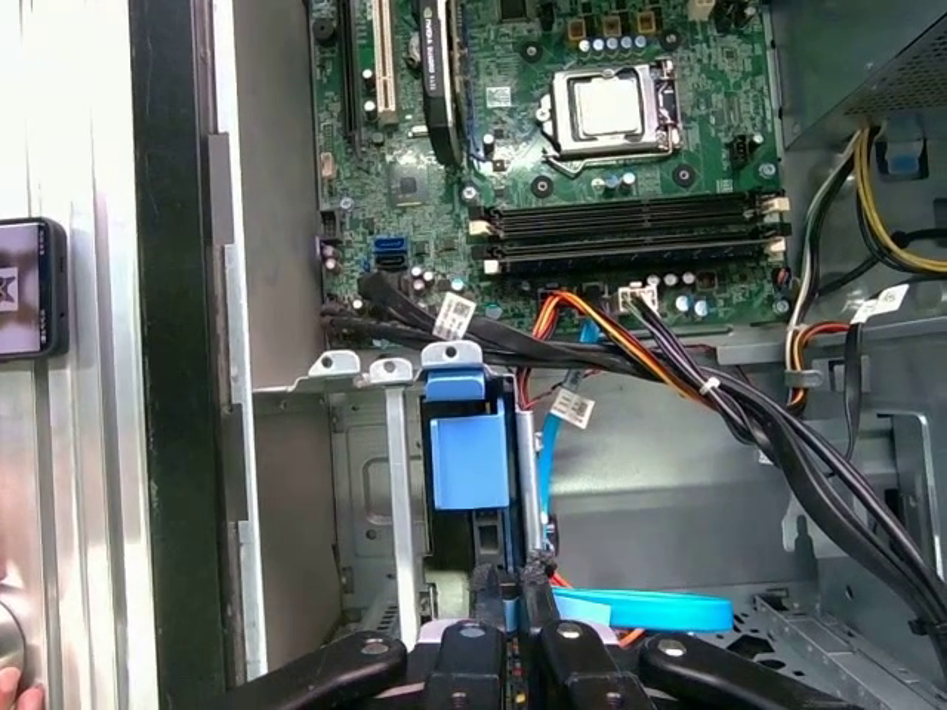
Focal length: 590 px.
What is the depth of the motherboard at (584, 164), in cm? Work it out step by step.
Physical size ≈ 24.5 cm
Endpoints: (317, 164), (779, 164)
Size in the image = 779 − 317 = 462 px
Depth = focal length × physical size ÷ size in the image = 590 × 24.5 ÷ 462 = 31.3 cm
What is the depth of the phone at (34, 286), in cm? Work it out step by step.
Physical size ≈ 7.8 cm
Endpoints: (34, 218), (34, 357)
Size in the image = 357 − 218 = 139 px
Depth = focal length × physical size ÷ size in the image = 590 × 7.8 ÷ 139 = 33.1 cm
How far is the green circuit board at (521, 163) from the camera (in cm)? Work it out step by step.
Physical size ≈ 24.4 cm
Endpoints: (319, 165), (779, 161)
Size in the image = √((779 − 319)² + (165 − 161)²) = 460 px
Depth = focal length × physical size ÷ size in the image = 590 × 24.4 ÷ 460 = 31.3 cm
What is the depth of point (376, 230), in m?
0.312
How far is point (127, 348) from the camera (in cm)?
33.5
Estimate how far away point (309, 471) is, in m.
0.282
